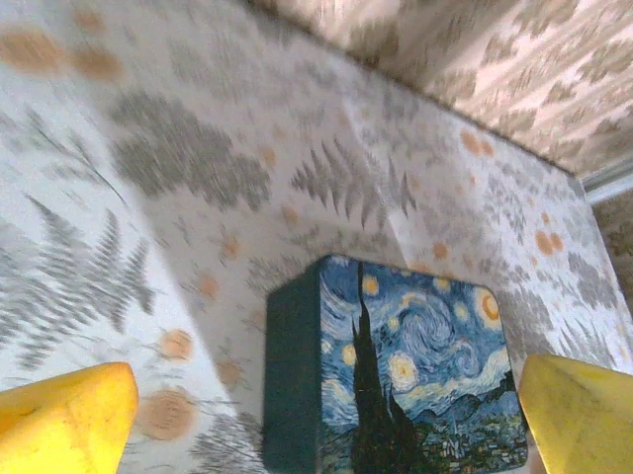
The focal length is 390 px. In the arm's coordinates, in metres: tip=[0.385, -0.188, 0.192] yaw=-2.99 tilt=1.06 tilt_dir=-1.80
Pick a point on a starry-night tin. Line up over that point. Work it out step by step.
Starry-night tin: at (415, 366)
Spot straight below the gripper: (164, 416)
Error right in the picture: about 0.131 m
Error up in the picture: about 0.028 m
Picture right, in the arm's axes = (cos(yaw), sin(yaw)) = (cos(-2.99), sin(-2.99)) = (-0.989, -0.151)
Picture up, in the arm's axes = (-sin(yaw), cos(yaw)) = (0.151, -0.989)
Move = error right * picture right + error up * picture up = 0.131 * (-0.989, -0.151) + 0.028 * (0.151, -0.989) = (-0.125, -0.047) m
Goal = tip + move = (0.385, -0.188) + (-0.125, -0.047) = (0.260, -0.235) m
Length of the move = sqrt((-0.125)^2 + (-0.047)^2) = 0.134 m
Already lined up (within 0.02 m)? 0.134 >= 0.02, so no
